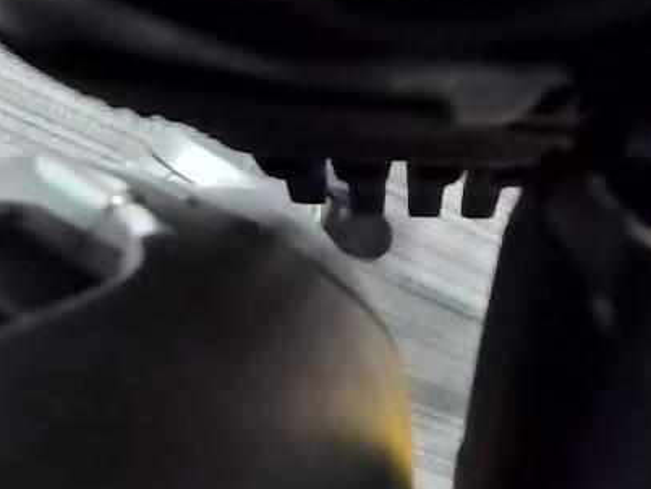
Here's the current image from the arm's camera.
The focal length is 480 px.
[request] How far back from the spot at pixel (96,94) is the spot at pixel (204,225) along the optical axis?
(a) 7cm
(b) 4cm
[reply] a
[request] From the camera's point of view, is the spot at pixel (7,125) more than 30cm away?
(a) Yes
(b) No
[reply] a
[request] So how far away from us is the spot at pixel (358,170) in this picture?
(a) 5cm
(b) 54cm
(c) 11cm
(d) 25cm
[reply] c
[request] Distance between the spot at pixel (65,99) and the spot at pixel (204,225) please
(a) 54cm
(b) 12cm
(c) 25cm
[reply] a
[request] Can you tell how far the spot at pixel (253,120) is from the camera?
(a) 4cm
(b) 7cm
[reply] b
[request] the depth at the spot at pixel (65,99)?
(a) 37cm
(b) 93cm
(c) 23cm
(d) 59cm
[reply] d
